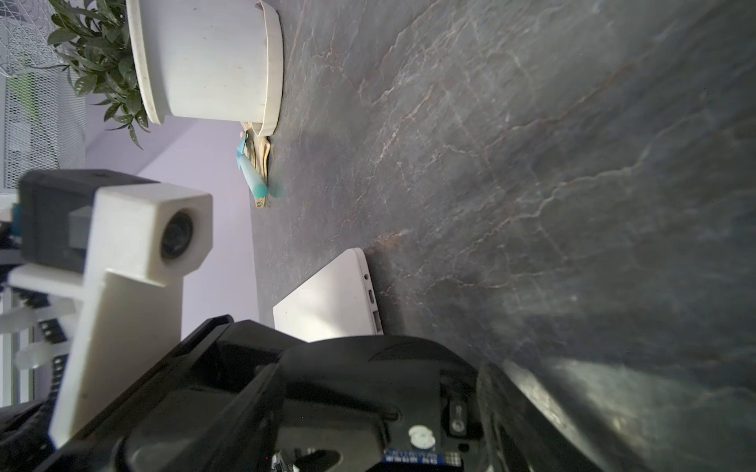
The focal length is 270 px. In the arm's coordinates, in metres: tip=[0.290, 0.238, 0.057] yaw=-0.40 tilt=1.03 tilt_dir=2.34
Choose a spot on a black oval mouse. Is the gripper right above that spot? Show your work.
Black oval mouse: pixel (388, 368)
Going straight down, the gripper lands at: (381, 380)
Gap right in the image ≈ 0.001 m
Gap up in the image ≈ 0.005 m
Image right, in the arm's axes = (cos(yaw), sin(yaw)) = (cos(-0.40), sin(-0.40)) = (0.921, -0.389)
Image up, in the arm's axes = (-sin(yaw), cos(yaw)) = (0.389, 0.921)
Move = gap right * image right + gap up * image up = 0.001 * (0.921, -0.389) + 0.005 * (0.389, 0.921) = (0.003, 0.004) m
New position = tip + move = (0.290, 0.238) + (0.003, 0.004) = (0.293, 0.242) m
Length of the move = sqrt(0.003^2 + 0.004^2) = 0.005 m
Lined up (within 0.02 m)? 0.005 < 0.02, so yes
